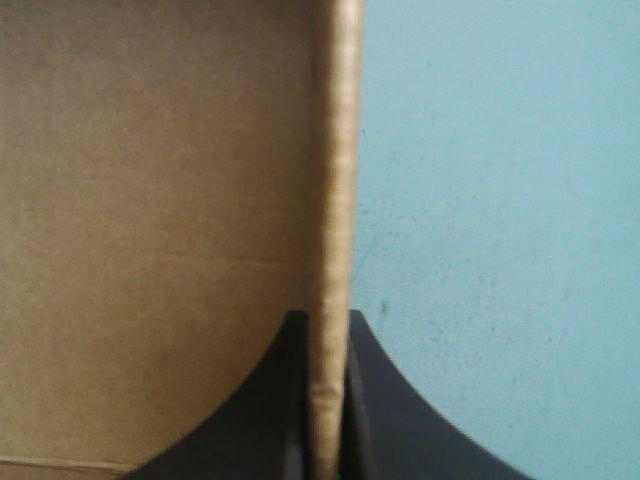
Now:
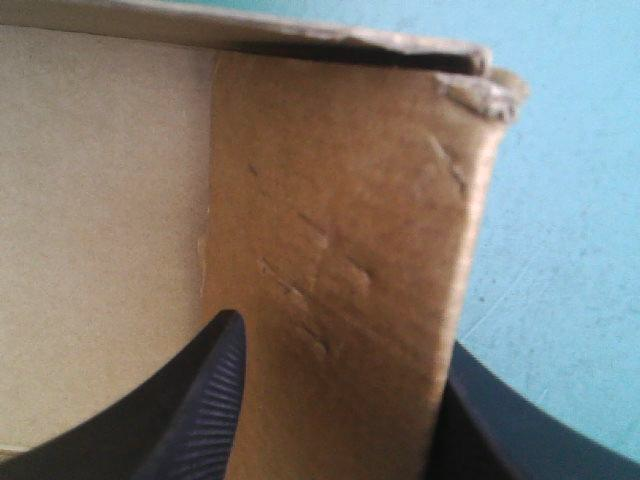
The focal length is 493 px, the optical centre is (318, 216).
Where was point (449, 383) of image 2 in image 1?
on the gripper
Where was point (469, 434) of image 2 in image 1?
on the gripper
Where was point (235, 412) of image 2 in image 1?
on the gripper
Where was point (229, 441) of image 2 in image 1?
on the gripper
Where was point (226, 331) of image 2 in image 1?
on the gripper
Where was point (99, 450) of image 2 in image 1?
on the gripper
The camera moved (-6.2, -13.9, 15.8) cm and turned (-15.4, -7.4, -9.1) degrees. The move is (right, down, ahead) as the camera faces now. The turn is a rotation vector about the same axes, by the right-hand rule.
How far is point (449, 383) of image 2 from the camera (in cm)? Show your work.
In image 1: it moves with the camera, so can't triangulate
Estimated depth ≈ 8.8 cm
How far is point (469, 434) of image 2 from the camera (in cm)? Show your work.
In image 1: it moves with the camera, so can't triangulate
Estimated depth ≈ 7.6 cm
